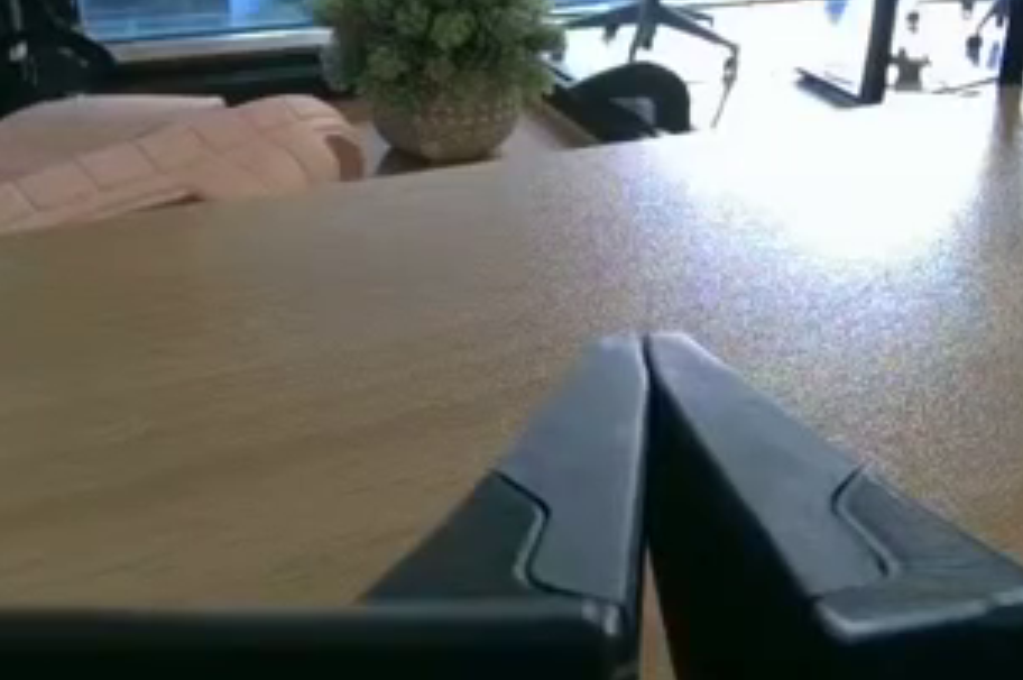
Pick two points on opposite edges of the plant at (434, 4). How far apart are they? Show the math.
Actual size ≈ 13.7 cm
Edges: (311, 8), (550, 1)
Size in pixels = sqrt((550 - 311)^2 + (8 - 1)^2) = 239 px
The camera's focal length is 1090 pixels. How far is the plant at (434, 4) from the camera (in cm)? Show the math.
Distance = focal length * actual size / size in pixels = 1090 * 13.7 / 239 = 62.5 cm
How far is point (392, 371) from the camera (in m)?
0.19
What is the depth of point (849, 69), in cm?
365.2
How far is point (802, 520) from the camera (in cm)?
6.8
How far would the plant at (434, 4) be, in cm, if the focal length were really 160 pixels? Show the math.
Distance = focal length * actual size / size in pixels = 160 * 13.7 / 239 = 9.2 cm
